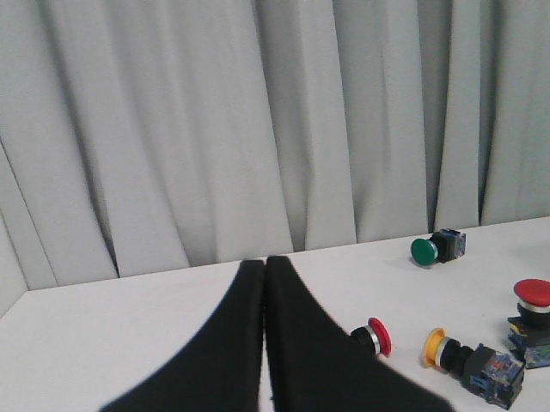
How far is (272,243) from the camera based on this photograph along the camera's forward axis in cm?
65.7

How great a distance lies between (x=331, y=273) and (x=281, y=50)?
0.32m

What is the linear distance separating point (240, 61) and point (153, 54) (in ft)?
0.38

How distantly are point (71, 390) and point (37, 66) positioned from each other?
390 millimetres

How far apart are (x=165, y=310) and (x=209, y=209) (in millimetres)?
163

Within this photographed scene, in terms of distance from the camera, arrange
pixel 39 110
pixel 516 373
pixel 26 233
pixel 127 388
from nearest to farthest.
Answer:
1. pixel 516 373
2. pixel 127 388
3. pixel 39 110
4. pixel 26 233

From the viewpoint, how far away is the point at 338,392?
2.41 inches

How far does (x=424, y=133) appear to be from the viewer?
64.1cm

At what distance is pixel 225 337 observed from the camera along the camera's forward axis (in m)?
0.08

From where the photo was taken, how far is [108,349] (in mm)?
481

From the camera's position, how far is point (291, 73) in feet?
1.93

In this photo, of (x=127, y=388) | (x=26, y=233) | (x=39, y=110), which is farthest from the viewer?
(x=26, y=233)

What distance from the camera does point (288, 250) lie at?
0.66 metres

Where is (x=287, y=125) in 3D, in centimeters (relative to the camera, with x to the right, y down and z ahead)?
(1.8, -9.0, 61.9)

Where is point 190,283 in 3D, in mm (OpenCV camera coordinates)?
(-122, 138, 604)

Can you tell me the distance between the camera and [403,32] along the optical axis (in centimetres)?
57.3

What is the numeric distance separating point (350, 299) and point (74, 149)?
0.42m

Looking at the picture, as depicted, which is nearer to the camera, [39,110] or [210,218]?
[39,110]

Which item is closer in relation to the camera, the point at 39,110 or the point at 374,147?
the point at 39,110

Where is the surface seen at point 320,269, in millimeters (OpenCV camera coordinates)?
(65, 118, 600)

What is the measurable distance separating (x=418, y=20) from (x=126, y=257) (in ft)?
1.79

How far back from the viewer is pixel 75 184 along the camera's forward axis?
0.59 metres

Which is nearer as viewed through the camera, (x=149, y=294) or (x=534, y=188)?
(x=149, y=294)
